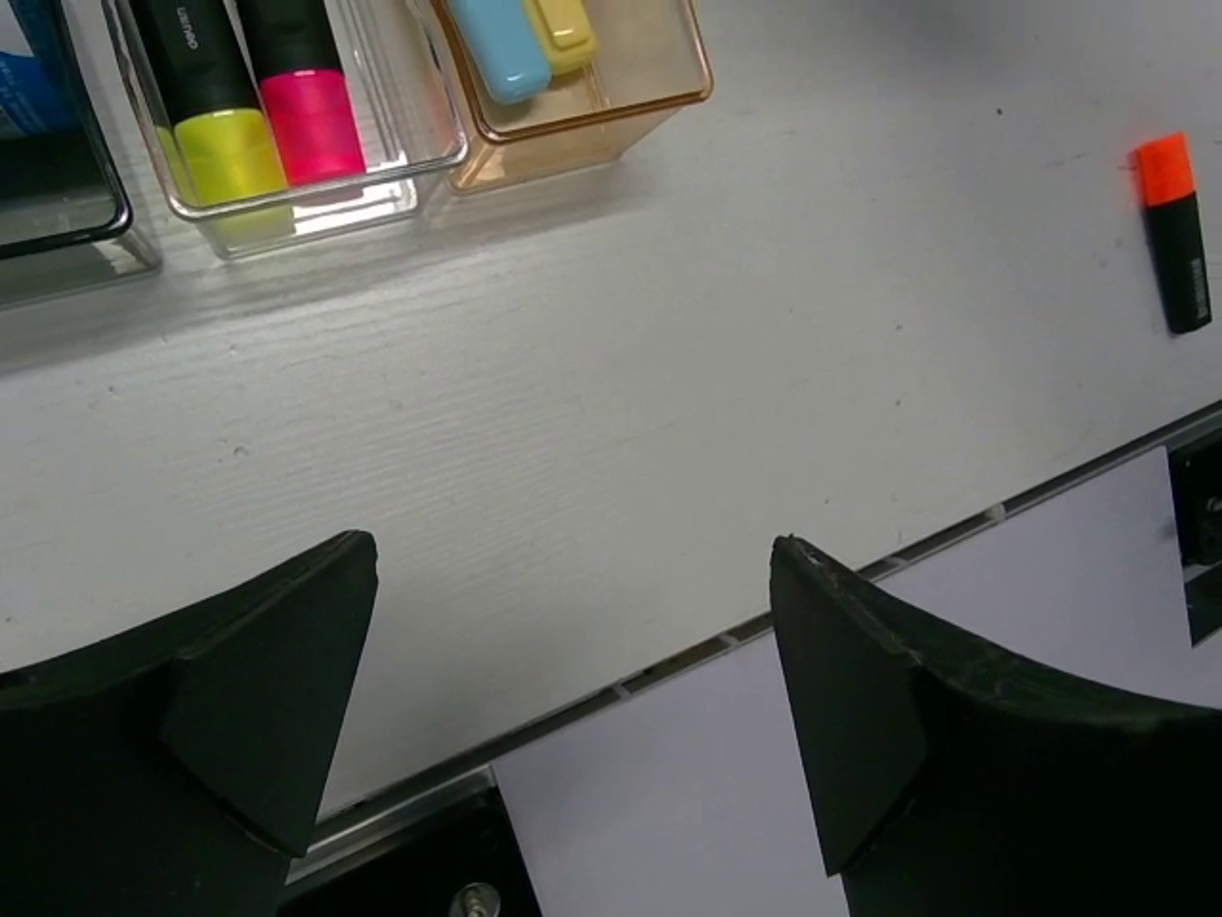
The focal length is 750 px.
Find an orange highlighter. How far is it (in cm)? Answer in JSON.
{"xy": [1169, 230], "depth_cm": 39.7}
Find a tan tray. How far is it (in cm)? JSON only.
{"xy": [592, 119], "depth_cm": 22.4}
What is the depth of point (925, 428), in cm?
35.9
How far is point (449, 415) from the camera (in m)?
0.28
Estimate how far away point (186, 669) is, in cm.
8.4
